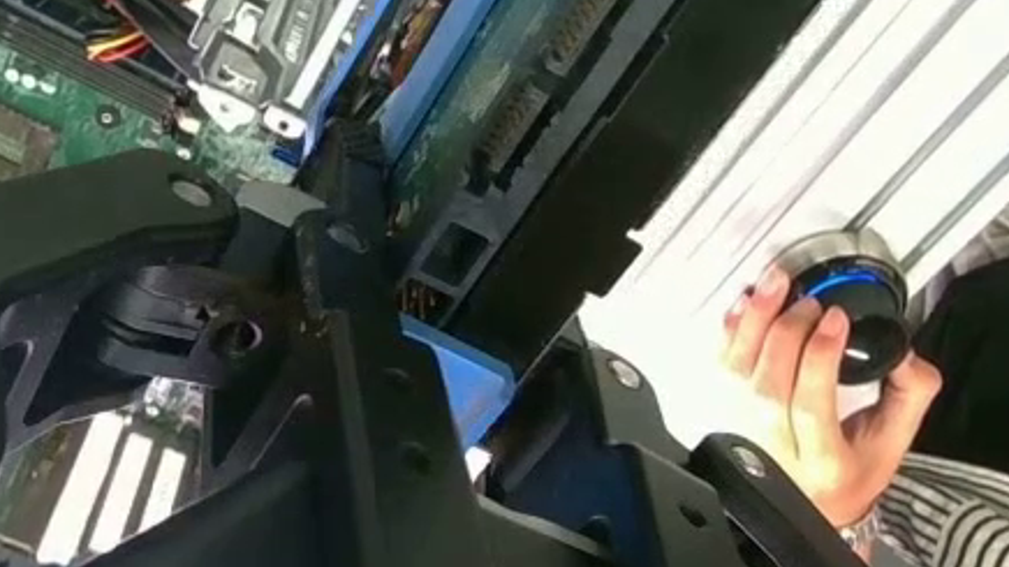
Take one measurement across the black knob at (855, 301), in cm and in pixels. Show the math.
Physical size: about 7.5 cm
Edges: (816, 233), (894, 367)
Size in pixels = sqrt((894 - 816)^2 + (367 - 233)^2) = 155 px
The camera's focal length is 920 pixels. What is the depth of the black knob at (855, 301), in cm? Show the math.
Depth = focal length * physical size / size in pixels = 920 * 7.5 / 155 = 44.5 cm
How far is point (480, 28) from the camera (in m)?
0.13
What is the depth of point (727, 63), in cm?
9.6
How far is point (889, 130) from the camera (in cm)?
44.1
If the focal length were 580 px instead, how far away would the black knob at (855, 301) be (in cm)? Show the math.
Depth = focal length * physical size / size in pixels = 580 * 7.5 / 155 = 28.1 cm
